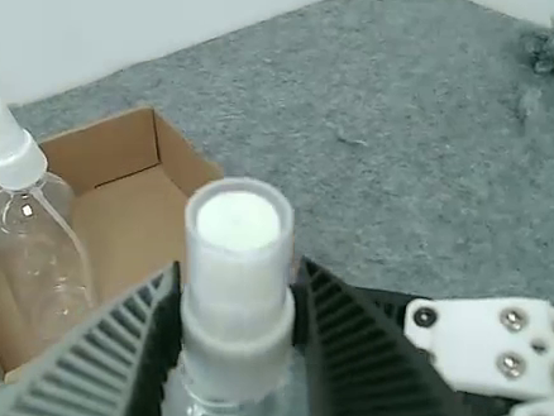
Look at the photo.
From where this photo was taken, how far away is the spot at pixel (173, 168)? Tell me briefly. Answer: Roughly 41cm.
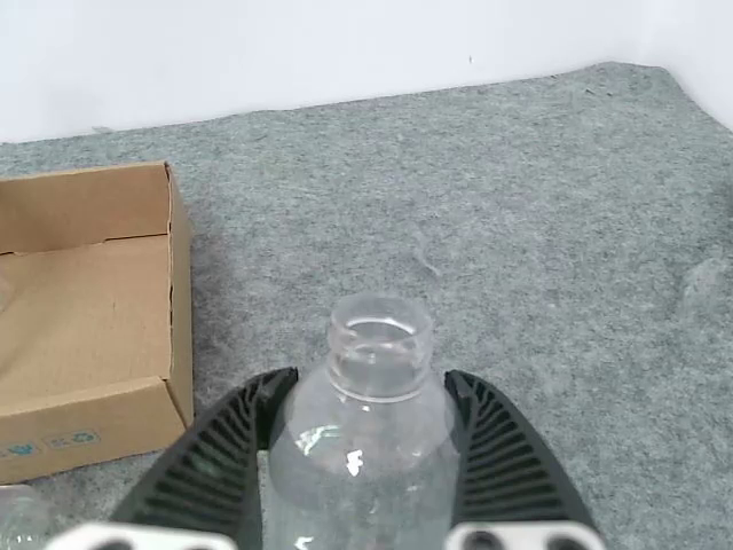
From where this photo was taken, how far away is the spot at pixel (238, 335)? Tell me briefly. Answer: Roughly 29cm.
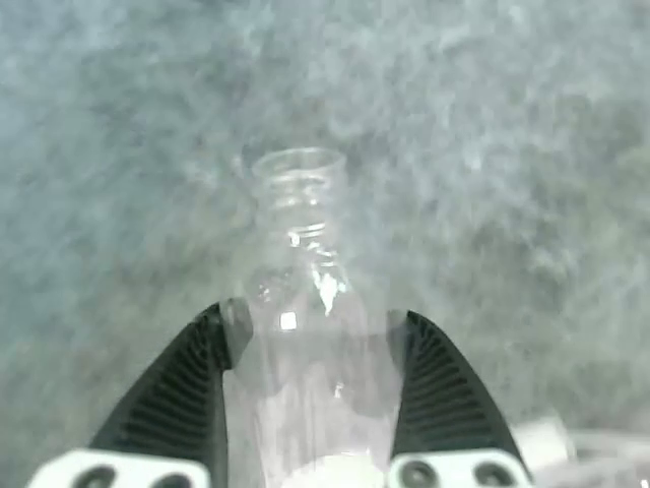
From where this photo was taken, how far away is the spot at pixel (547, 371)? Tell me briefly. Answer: Roughly 16cm.
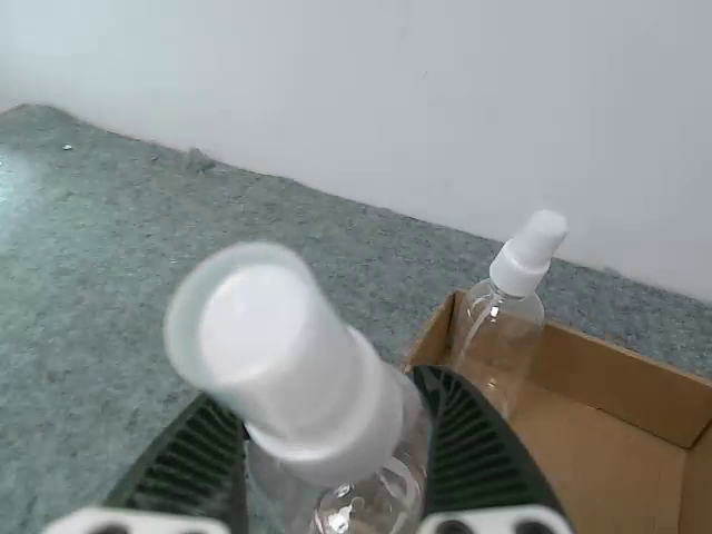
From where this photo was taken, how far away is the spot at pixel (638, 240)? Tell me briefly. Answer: Roughly 40cm.
